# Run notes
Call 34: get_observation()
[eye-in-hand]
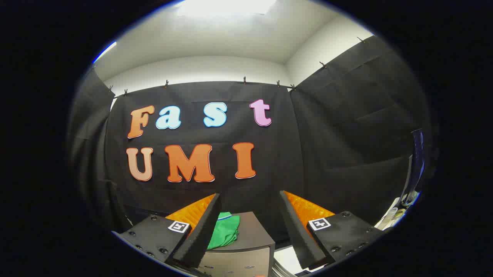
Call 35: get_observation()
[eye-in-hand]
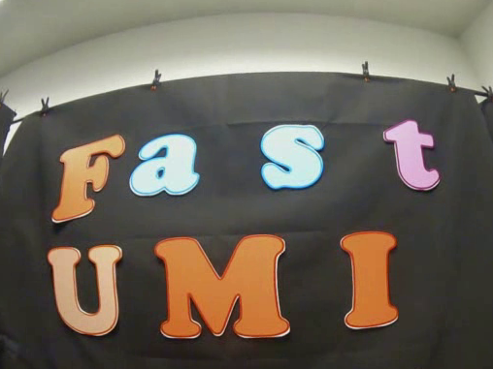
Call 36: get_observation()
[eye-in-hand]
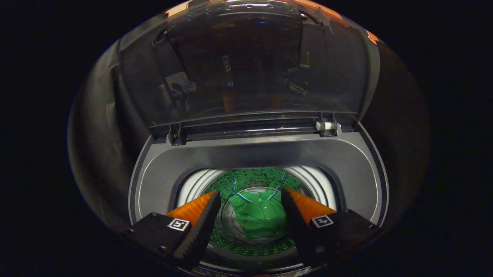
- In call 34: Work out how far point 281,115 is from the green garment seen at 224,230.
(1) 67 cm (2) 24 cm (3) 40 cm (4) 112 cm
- 4
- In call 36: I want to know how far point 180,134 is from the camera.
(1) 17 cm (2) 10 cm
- 1
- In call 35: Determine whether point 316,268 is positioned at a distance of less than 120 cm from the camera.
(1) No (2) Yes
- 2
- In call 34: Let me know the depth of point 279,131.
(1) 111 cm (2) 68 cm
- 1
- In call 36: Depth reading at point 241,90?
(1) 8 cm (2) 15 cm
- 2
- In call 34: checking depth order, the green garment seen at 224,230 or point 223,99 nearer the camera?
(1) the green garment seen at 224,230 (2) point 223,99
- 1
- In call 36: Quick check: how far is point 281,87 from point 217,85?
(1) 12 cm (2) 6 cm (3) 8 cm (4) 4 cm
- 3
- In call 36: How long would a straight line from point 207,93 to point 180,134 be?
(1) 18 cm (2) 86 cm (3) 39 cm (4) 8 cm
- 4
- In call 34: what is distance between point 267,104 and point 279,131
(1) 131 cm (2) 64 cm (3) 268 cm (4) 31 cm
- 4
